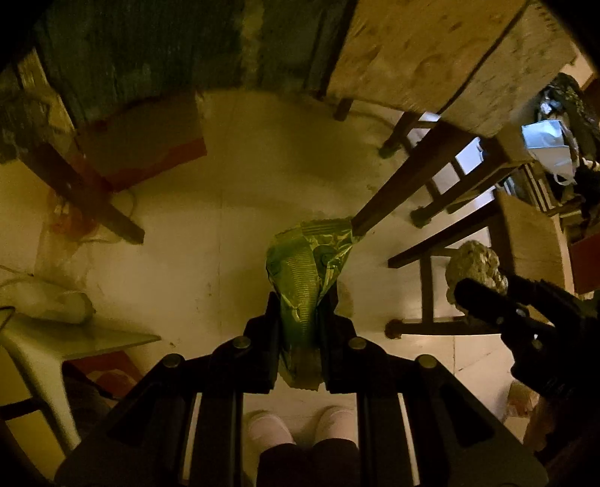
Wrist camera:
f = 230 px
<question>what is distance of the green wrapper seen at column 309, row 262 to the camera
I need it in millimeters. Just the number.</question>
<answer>92</answer>
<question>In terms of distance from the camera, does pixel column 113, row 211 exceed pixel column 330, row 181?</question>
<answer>nope</answer>
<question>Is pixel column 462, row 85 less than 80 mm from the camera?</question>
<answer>nope</answer>
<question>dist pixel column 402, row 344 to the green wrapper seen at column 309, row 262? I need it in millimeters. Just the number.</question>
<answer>679</answer>
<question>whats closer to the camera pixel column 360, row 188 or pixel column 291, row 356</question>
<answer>pixel column 291, row 356</answer>
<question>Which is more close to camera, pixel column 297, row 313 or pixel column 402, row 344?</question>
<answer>pixel column 297, row 313</answer>
